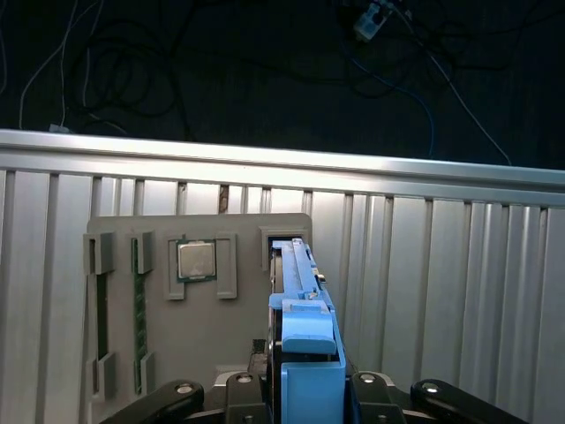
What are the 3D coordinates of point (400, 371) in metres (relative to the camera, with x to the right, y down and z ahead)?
(0.115, 0.151, 0.339)

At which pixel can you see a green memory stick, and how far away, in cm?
[138,305], 31.2 cm

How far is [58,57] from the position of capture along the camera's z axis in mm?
1119

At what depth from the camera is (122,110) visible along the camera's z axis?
1126mm

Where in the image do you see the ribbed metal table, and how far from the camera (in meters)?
[459,292], 0.341 meters

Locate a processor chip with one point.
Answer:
[196, 260]

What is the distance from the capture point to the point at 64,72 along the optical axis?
1.12 meters

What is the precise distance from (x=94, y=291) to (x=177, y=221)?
0.10m

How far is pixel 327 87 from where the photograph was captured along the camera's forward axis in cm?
114.9

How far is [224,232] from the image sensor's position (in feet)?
1.05

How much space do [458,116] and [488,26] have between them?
0.32 metres

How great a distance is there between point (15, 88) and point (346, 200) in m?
1.27

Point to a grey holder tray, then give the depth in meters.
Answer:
(239, 354), 0.323 meters

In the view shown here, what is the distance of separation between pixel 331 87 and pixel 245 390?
1164mm

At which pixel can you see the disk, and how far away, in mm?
[296,276], 159 mm

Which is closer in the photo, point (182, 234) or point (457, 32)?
point (182, 234)

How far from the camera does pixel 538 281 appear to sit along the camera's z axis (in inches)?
13.57

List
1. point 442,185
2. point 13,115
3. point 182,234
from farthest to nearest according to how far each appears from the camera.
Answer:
point 13,115 > point 442,185 > point 182,234

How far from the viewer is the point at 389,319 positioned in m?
0.34

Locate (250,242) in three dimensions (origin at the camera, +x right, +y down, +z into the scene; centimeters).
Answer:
(-3.0, 2.4, 32.3)

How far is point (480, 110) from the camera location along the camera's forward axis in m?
1.17

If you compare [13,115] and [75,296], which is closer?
[75,296]
